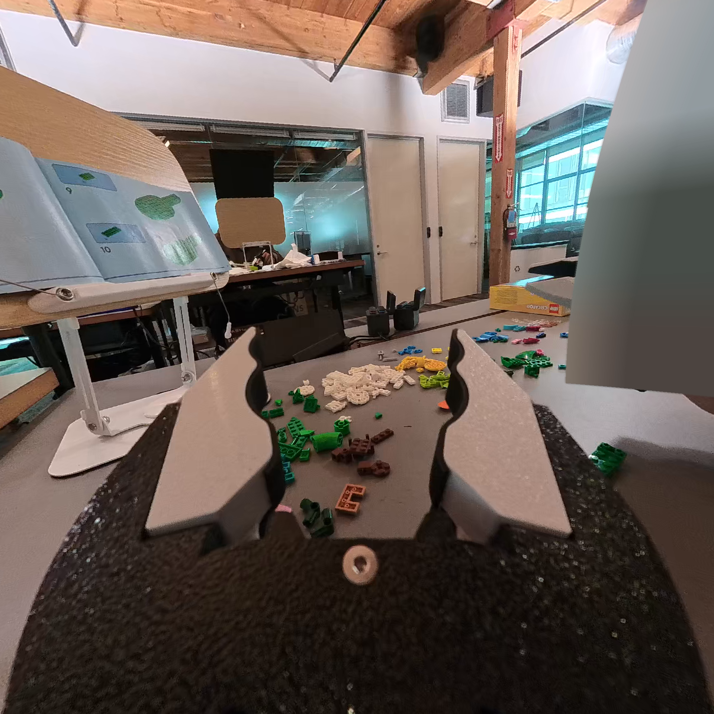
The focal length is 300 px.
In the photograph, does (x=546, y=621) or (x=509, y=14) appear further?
(x=509, y=14)

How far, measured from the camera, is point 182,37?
2.87 metres

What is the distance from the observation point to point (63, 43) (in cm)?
256.0

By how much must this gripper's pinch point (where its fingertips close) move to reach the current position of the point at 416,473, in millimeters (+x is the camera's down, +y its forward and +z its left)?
(110, 89, -48)

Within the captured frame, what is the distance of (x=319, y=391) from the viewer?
0.42 meters

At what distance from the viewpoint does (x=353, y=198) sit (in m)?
4.13

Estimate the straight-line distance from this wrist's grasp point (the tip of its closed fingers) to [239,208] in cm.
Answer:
166.8

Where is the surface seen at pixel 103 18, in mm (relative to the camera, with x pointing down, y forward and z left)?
(-2935, 2594, 2194)

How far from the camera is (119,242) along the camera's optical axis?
0.33m

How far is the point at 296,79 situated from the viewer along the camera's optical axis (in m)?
3.39

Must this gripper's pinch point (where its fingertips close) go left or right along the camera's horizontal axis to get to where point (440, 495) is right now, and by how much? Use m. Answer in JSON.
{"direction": "right", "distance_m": 0.021}

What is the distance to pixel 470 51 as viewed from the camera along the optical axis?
11.027ft

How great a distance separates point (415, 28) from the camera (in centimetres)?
367.0

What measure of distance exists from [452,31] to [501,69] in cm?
97.4

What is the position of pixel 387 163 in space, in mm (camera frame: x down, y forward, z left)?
(-2699, 4170, -422)

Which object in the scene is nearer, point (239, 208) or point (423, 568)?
point (423, 568)

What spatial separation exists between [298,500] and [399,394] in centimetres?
19.2

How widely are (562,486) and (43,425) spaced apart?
1.887 feet

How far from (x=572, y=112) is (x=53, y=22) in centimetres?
570.8

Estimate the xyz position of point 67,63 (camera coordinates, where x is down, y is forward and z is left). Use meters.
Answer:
(-2.546, 2.598, 2.508)

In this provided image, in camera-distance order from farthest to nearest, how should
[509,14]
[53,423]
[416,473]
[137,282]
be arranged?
[509,14] > [53,423] > [137,282] > [416,473]

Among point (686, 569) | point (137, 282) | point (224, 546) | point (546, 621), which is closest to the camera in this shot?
point (546, 621)

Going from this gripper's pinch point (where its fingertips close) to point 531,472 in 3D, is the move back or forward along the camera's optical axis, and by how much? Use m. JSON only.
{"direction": "back", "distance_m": 0.083}

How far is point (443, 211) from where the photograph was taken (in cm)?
475.6

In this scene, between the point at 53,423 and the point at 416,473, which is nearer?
the point at 416,473

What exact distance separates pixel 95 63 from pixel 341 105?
2.42m

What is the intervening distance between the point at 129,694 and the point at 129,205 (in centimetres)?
44.8
